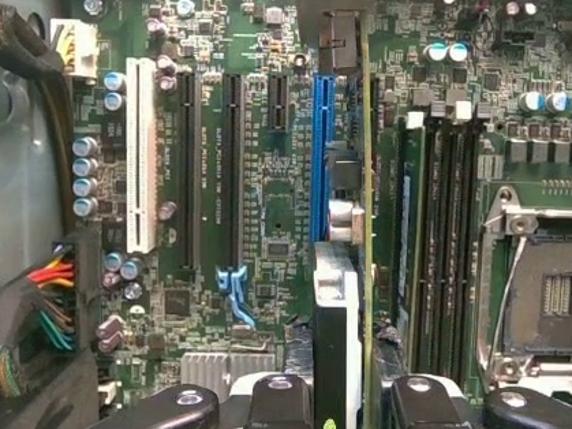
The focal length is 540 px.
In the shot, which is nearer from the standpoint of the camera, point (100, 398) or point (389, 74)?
point (389, 74)

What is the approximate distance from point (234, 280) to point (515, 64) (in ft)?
0.535

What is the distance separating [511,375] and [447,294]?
5.0cm

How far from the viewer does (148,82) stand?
236 mm

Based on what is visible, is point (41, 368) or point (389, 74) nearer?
point (41, 368)

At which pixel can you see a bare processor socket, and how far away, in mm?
[556,299], 255 mm

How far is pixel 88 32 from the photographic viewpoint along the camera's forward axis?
9.11 inches

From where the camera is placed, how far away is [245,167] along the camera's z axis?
251 millimetres

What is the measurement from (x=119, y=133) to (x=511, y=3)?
0.605ft

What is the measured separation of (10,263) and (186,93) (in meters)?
0.100

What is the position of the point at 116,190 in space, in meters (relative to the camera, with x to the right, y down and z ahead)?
(-0.078, -0.011, 0.253)

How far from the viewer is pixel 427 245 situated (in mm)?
249

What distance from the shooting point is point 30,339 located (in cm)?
21.0

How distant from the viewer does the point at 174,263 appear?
25.9 centimetres

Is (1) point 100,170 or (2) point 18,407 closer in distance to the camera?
(2) point 18,407

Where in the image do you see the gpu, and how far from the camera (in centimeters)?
[337,319], 13.2 centimeters

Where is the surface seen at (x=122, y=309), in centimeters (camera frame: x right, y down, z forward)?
(-7.8, 4.5, 26.4)

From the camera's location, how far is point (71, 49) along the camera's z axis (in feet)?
0.724

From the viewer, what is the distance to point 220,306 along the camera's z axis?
262 millimetres
